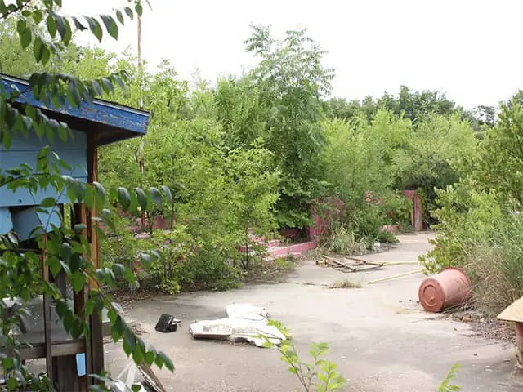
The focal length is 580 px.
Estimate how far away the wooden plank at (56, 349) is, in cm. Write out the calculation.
Edges: (19, 353), (85, 346)
Physical size ≈ 39.4 cm
Apparent size = √((85 − 19)² + (353 − 346)²) = 66 px
Distance from the camera = focal length × physical size / apparent size = 580 × 39.4 / 66 = 346.2 cm
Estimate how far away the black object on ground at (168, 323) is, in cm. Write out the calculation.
Edges: (155, 325), (177, 325)
Physical size ≈ 31.4 cm
Apparent size = 177 − 155 = 22 px
Distance from the camera = focal length × physical size / apparent size = 580 × 31.4 / 22 = 827.8 cm
